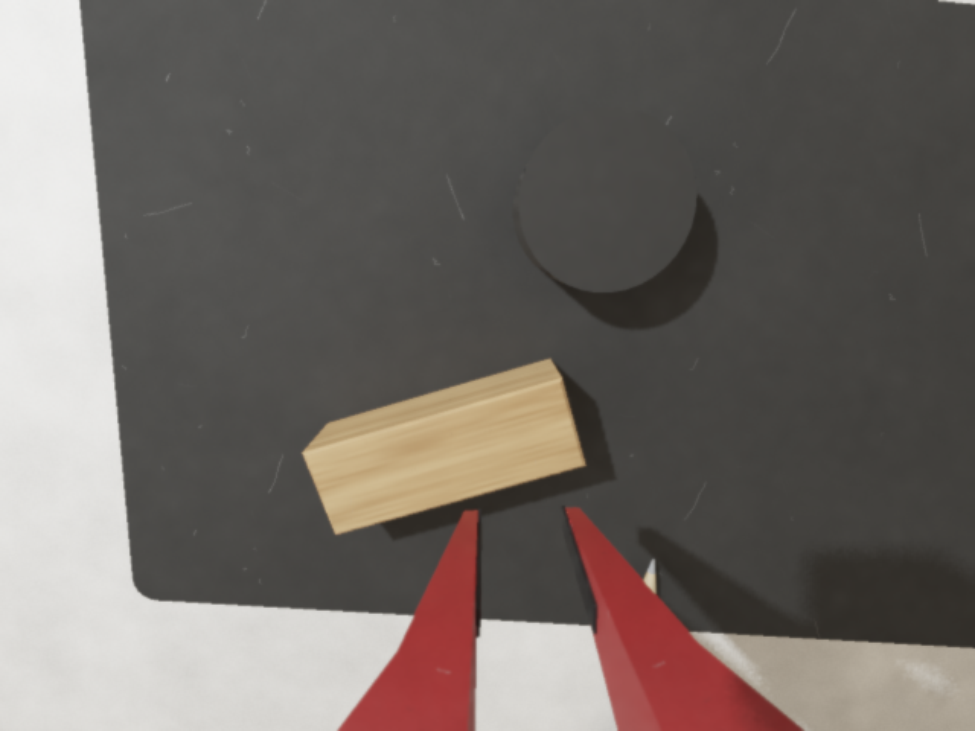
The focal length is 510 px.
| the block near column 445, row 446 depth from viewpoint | 16.6 centimetres |
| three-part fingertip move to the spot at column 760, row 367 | right: 9.4 centimetres, up: 2.8 centimetres and forward: 6.3 centimetres |
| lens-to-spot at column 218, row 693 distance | 22.4 centimetres |
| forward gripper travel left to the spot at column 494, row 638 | 6.7 centimetres |
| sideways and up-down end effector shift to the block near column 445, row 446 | left: 2.2 centimetres and up: 0.8 centimetres |
